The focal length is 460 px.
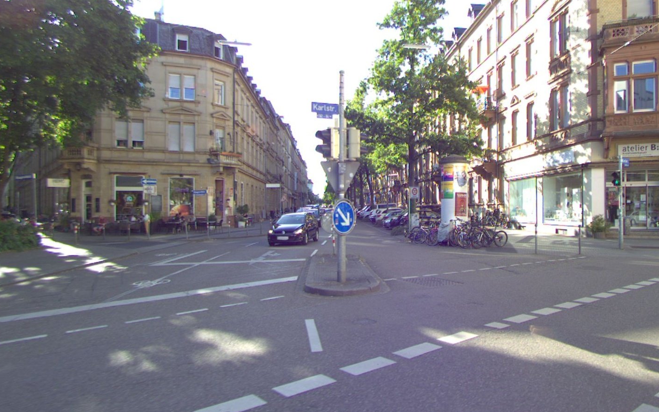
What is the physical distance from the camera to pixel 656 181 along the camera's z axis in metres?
20.8

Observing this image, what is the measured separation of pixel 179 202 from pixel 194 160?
6179mm

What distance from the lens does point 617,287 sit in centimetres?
821

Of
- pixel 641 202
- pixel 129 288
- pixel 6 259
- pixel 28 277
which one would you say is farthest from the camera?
pixel 641 202

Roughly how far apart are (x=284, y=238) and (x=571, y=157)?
584 inches

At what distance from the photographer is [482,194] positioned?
3721cm

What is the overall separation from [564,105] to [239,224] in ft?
80.2

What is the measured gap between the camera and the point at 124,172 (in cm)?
3303

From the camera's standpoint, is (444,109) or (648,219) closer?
(648,219)

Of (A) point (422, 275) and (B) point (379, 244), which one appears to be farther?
(B) point (379, 244)

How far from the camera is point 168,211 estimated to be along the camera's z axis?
112 ft

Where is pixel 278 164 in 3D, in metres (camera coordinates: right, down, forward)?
(-7.96, -6.40, 73.88)

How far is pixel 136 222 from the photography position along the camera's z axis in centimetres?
2942

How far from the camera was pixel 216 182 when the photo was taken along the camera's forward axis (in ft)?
121

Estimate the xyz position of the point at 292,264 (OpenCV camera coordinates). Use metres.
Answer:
(-1.00, 1.55, 12.80)

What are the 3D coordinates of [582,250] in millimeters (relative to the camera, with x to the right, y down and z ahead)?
(9178, 1569, 16217)

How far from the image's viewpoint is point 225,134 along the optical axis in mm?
36318

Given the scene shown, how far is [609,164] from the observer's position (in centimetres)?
2059

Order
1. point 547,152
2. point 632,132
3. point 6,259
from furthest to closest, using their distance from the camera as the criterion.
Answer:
point 547,152 → point 632,132 → point 6,259

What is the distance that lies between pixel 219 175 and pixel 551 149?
2342 cm

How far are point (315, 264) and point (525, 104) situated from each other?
22.6m

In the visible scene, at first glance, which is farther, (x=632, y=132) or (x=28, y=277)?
(x=632, y=132)

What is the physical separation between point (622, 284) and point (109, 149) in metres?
32.4
